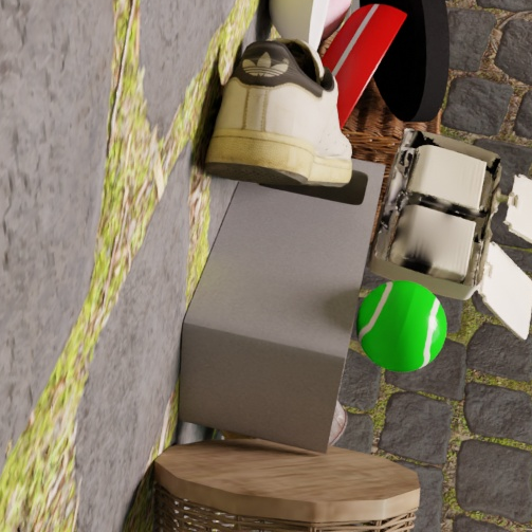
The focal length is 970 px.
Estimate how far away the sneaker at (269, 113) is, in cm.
70.1
